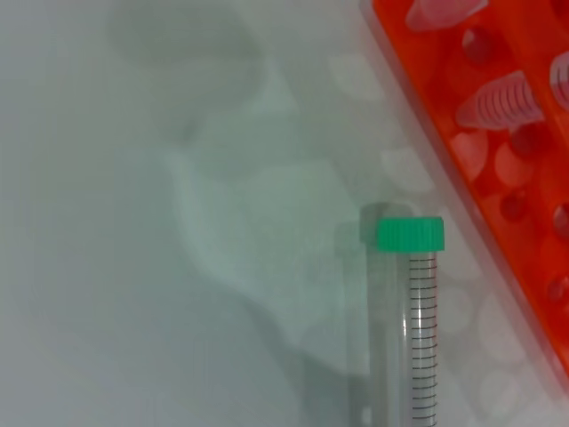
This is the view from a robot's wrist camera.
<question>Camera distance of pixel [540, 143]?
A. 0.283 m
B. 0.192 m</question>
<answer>B</answer>
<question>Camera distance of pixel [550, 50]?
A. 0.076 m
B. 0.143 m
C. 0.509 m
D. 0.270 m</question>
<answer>B</answer>
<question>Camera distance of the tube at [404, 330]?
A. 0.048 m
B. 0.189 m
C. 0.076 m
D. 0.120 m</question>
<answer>B</answer>
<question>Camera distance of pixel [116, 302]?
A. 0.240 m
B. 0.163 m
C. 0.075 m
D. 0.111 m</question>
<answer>B</answer>
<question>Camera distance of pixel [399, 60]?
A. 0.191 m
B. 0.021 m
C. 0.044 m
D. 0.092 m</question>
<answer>A</answer>
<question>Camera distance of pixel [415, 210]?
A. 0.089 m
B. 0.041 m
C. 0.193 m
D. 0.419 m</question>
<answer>C</answer>
